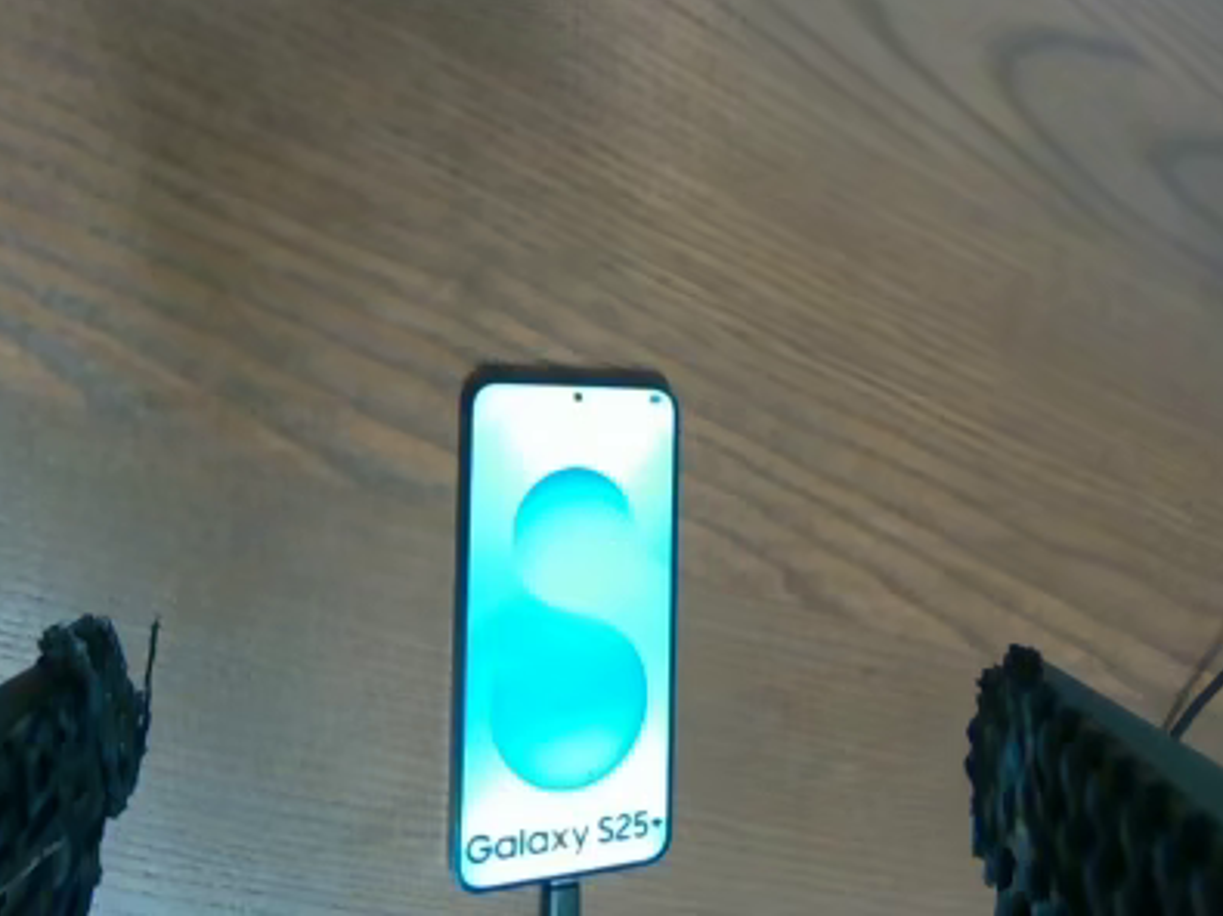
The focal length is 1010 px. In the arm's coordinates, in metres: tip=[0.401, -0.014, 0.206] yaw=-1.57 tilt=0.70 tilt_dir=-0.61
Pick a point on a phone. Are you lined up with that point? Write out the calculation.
Phone: at (565, 626)
Where the gripper would land if lowered vertically: (222, 542)
Gap right in the picture ≈ 0.104 m
Gap up in the picture ≈ -0.028 m
Picture right, in the arm's axes = (cos(yaw), sin(yaw)) = (cos(-1.57), sin(-1.57)) = (0.001, -1.000)
Picture up, in the arm's axes = (-sin(yaw), cos(yaw)) = (1.000, 0.001)
Move = gap right × picture right + gap up × picture up = 0.104 × (0.001, -1.000) + (-0.028) × (1.000, 0.001) = (-0.028, -0.104) m
New position = tip + move = (0.401, -0.014) + (-0.028, -0.104) = (0.373, -0.118) m
Length of the move = √((-0.028)² + (-0.104)²) = 0.108 m
Lined up (within 0.02 m)? 0.108 ≥ 0.02, so no
